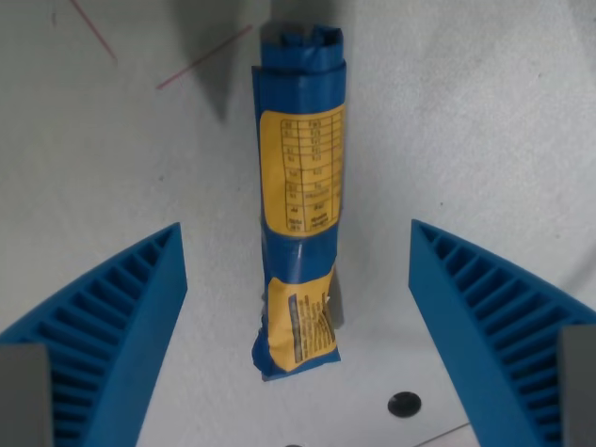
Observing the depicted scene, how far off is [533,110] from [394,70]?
0.204 feet

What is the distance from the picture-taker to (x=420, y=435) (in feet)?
1.045

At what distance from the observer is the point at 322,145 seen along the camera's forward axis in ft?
0.683

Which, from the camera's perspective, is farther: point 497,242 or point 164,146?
point 497,242

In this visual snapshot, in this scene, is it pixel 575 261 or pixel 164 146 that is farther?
pixel 575 261

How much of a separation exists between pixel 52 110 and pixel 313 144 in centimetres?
11.0

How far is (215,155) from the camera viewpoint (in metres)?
0.245

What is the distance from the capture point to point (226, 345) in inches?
11.38

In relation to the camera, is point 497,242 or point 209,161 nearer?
point 209,161

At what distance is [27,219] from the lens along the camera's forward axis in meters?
0.255

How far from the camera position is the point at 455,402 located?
0.309m

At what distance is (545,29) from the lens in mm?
226

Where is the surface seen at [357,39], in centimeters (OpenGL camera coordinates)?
(2.3, 7.3, -22.6)

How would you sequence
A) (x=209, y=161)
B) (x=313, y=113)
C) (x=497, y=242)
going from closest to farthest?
(x=313, y=113), (x=209, y=161), (x=497, y=242)

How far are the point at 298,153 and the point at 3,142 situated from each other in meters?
0.127

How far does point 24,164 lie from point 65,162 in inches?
0.68

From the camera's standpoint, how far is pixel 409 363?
29.7cm

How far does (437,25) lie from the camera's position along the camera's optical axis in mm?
224

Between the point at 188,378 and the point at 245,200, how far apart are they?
106 millimetres

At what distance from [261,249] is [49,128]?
10.3 cm

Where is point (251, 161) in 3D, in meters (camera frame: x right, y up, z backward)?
(-0.020, 0.027, -0.246)

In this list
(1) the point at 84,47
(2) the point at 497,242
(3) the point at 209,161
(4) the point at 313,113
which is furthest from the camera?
(2) the point at 497,242

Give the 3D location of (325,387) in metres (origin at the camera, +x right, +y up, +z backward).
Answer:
(0.015, -0.087, -0.303)
